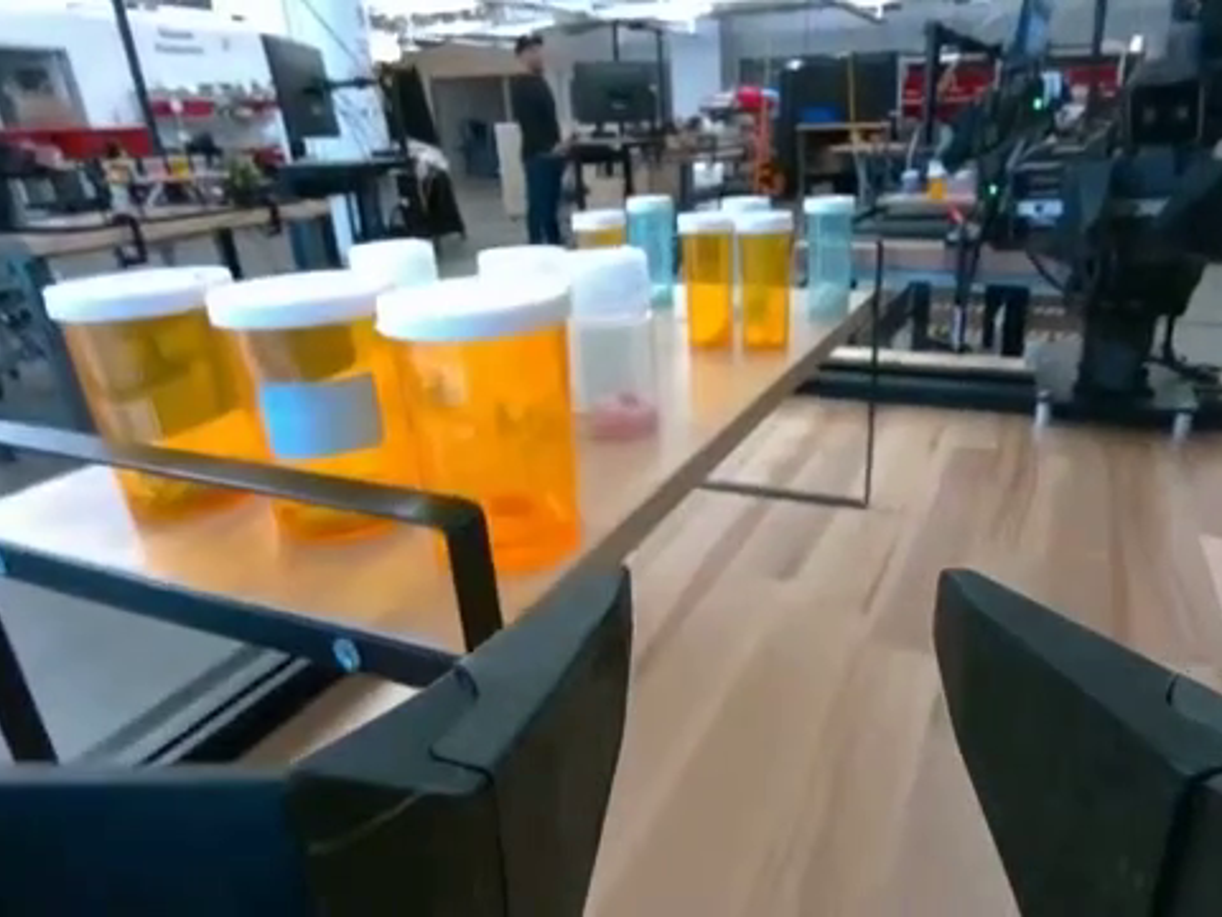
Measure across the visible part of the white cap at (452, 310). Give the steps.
Physical size ≈ 4.1 cm
Edge pixels: (379, 315), (568, 303)
Size in pixels = √((568 − 379)² + (315 − 303)²) = 189 px
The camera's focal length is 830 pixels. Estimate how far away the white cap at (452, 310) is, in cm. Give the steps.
Depth = focal length × physical size ÷ size in pixels = 830 × 4.1 ÷ 189 = 18.0 cm
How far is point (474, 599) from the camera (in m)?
0.169
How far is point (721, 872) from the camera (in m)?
0.299
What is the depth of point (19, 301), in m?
3.043
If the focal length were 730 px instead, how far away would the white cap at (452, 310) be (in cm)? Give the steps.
Depth = focal length × physical size ÷ size in pixels = 730 × 4.1 ÷ 189 = 15.8 cm
